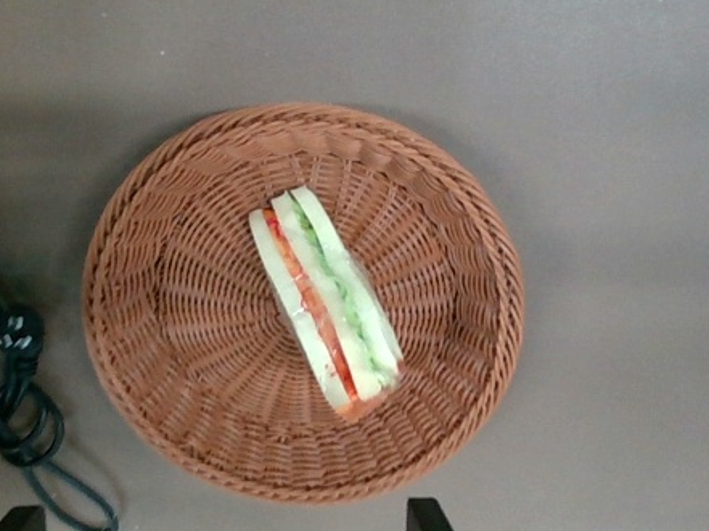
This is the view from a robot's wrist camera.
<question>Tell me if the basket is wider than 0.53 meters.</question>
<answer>No.</answer>
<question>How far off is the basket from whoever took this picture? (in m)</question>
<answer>0.457</answer>
